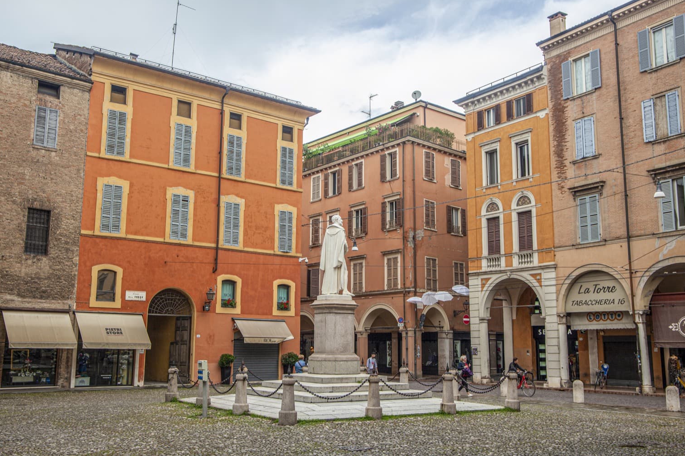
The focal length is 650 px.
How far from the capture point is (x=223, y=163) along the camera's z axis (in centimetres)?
3272

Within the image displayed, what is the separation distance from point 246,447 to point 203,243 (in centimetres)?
2052

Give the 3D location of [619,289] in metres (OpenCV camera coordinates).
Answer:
(12.53, 2.77, 29.20)

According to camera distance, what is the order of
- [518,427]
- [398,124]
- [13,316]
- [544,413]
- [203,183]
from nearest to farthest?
[518,427] → [544,413] → [13,316] → [203,183] → [398,124]

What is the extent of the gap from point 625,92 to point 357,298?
21.6m

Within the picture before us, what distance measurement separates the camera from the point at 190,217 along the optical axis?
1231 inches

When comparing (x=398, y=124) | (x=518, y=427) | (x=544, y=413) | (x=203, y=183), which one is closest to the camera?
(x=518, y=427)

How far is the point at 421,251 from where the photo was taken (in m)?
41.1

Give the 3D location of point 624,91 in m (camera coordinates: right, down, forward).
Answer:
(12.93, -6.26, 29.60)

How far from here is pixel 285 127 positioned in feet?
117

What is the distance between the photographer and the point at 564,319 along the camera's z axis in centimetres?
3123

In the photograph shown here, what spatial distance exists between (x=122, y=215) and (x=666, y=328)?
80.0 ft

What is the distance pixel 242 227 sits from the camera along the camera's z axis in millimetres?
32958

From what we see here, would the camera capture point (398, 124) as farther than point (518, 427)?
Yes

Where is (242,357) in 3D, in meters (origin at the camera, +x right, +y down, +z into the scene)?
(-4.99, 6.45, 32.12)

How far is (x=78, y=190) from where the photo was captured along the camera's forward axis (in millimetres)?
28108

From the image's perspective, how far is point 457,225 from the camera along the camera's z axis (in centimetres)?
4383

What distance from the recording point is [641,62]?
29.1 metres

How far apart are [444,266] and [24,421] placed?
3011cm

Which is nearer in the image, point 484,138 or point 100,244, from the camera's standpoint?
point 100,244

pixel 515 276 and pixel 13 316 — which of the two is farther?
pixel 515 276

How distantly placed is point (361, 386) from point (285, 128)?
2006 centimetres

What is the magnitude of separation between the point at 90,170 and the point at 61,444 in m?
18.5
